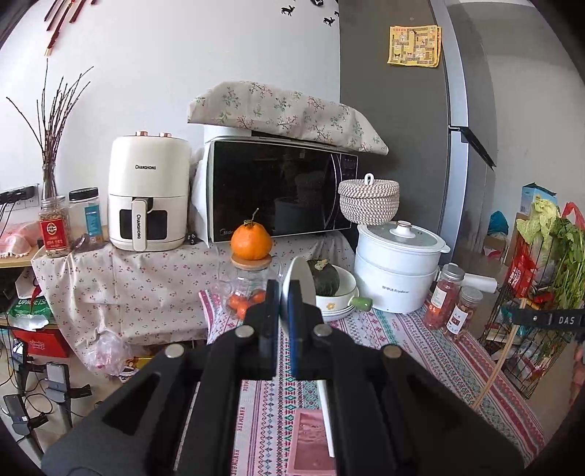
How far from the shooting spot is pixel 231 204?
510mm

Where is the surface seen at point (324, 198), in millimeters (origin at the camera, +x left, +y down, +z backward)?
(-122, -92, -639)

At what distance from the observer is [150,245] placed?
1.596 feet

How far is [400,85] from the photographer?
1.997ft

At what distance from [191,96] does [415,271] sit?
85.1 cm

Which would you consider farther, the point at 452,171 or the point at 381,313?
the point at 452,171

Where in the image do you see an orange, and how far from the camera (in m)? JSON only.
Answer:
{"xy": [251, 242], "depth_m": 0.408}

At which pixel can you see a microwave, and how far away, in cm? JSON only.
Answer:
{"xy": [278, 194], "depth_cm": 56.6}

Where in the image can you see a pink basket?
[311,443]

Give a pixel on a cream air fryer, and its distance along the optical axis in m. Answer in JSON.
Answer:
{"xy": [148, 194], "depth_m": 0.453}

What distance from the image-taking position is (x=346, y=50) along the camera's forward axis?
0.79 m

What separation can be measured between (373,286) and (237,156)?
424 mm

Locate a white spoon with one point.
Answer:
(298,284)

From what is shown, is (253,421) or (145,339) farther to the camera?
(145,339)

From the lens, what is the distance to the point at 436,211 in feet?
1.95

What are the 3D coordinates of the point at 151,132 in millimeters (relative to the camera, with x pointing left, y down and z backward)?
(440, -329, -611)

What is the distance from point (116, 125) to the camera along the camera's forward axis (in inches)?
20.98

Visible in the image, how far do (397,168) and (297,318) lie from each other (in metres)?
0.78

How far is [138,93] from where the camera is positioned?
0.54m

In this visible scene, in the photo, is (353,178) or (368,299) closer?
(368,299)

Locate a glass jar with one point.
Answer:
[249,289]

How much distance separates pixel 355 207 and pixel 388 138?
0.40 m

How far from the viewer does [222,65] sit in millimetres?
656
